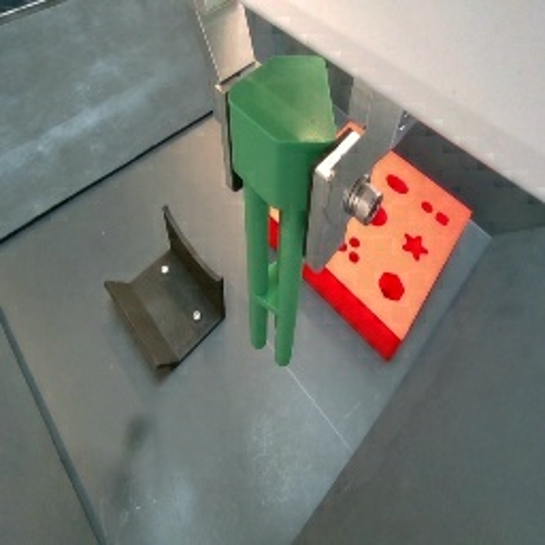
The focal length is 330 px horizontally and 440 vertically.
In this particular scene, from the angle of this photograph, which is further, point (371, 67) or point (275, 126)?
point (275, 126)

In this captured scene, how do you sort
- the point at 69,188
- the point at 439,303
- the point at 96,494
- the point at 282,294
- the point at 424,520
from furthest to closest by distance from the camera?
the point at 69,188 > the point at 439,303 > the point at 96,494 > the point at 424,520 > the point at 282,294

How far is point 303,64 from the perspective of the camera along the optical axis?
13.2 centimetres

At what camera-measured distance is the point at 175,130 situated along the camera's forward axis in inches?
24.12

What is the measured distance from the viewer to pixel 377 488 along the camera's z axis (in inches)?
13.35

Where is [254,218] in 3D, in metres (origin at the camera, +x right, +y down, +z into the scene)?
(-0.005, -0.019, 0.152)

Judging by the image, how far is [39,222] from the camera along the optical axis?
1.677 feet

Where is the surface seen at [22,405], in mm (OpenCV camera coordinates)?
(-277, 114, 373)

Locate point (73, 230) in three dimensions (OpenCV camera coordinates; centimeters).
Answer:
(-29.7, -4.8, 50.9)

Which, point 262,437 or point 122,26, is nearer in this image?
point 262,437

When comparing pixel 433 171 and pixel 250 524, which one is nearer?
pixel 250 524

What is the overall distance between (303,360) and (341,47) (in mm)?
388

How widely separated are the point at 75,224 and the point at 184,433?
30.7cm

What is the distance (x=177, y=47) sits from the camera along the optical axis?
610 millimetres

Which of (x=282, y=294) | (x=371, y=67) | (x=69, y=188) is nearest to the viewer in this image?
(x=371, y=67)

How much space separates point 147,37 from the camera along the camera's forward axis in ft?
1.92

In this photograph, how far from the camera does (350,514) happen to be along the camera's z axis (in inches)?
13.22

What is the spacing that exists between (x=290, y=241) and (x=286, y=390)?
0.994ft

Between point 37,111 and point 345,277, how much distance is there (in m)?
0.50

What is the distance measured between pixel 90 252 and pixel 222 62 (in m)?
0.44

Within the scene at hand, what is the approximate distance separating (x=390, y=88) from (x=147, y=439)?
397 mm

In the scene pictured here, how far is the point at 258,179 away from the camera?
0.13 m

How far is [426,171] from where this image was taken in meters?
0.59
